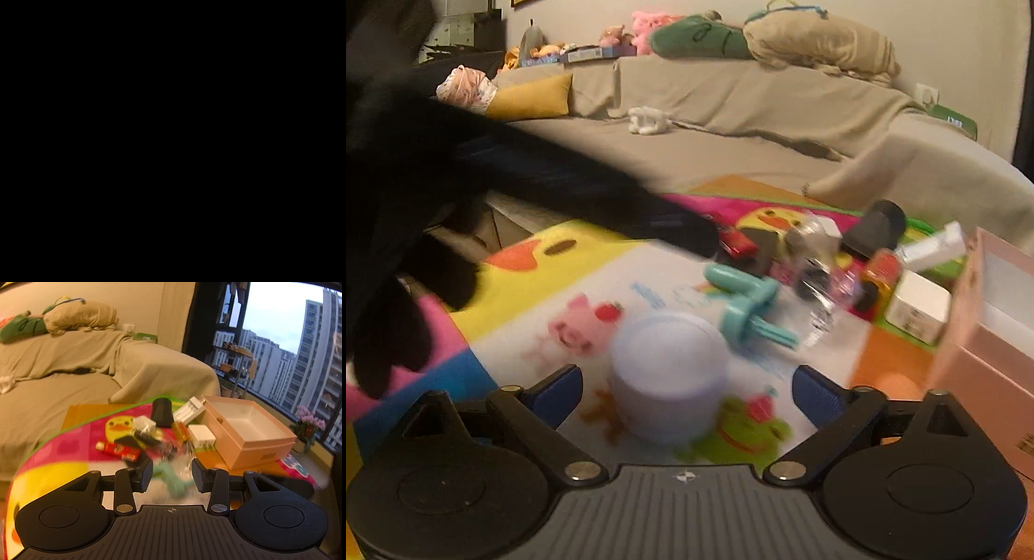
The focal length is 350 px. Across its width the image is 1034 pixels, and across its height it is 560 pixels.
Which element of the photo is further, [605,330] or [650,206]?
[605,330]

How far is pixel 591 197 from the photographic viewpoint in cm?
8.6

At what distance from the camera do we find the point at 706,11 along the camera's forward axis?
105.2cm

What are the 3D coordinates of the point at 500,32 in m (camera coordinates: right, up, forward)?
(-1.348, 1.781, 1.741)

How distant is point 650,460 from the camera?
14.2cm

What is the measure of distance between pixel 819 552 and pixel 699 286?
221 mm

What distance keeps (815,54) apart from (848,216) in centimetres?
75.9

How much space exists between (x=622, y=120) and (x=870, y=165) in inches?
40.64

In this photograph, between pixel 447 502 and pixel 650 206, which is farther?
pixel 650 206

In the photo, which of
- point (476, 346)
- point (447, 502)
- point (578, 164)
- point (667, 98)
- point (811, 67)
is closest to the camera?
point (447, 502)

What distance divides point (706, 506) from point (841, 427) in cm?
4.0

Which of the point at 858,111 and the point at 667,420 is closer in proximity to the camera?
the point at 667,420

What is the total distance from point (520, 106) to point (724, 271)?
1.49 metres

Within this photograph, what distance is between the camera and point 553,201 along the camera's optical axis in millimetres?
84

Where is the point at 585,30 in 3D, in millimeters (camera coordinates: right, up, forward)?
(-536, 1294, 1404)

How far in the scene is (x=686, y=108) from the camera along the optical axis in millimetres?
1124

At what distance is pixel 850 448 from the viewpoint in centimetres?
6.3

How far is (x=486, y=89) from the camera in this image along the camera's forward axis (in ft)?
5.22

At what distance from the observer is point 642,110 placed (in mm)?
968

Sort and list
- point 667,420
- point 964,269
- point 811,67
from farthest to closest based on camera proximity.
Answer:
point 811,67 > point 964,269 > point 667,420

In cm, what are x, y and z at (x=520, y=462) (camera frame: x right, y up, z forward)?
(-3.2, -3.4, 5.3)

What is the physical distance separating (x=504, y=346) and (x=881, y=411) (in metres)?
0.20

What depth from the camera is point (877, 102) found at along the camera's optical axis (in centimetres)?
78.6
